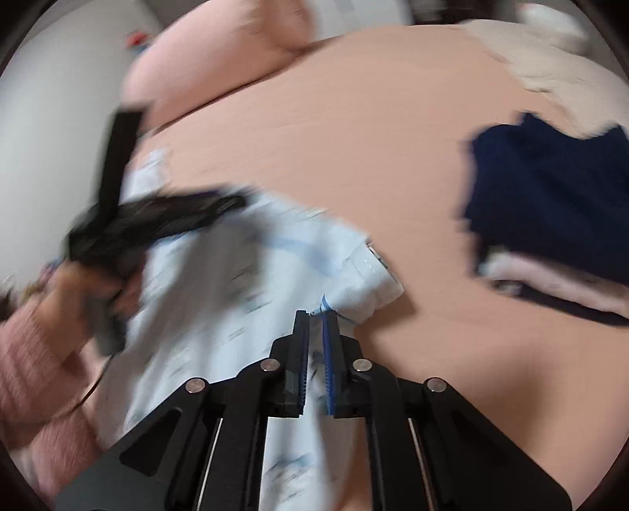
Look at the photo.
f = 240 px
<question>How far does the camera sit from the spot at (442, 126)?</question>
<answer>0.191 m</answer>
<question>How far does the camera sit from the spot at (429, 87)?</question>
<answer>0.232 m</answer>
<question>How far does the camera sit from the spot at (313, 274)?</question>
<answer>0.148 m</answer>
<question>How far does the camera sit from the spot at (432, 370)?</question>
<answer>0.111 m</answer>
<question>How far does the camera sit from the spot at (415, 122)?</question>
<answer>0.207 m</answer>
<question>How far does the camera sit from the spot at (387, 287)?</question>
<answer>0.124 m</answer>
